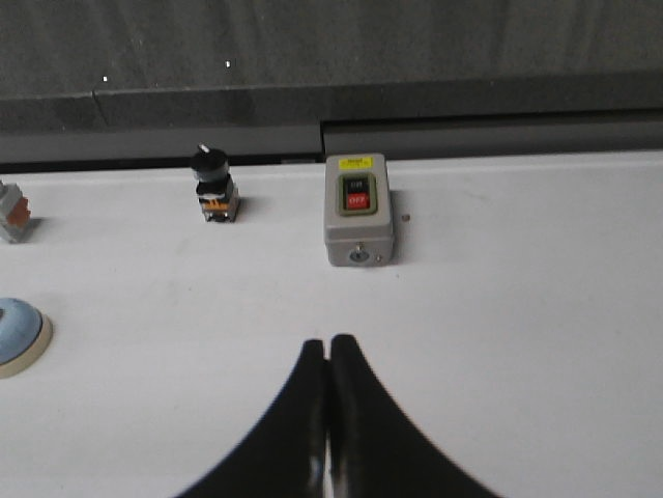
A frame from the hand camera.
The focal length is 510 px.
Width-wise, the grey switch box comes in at 2.2 inches.
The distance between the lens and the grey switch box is 17.0 inches.
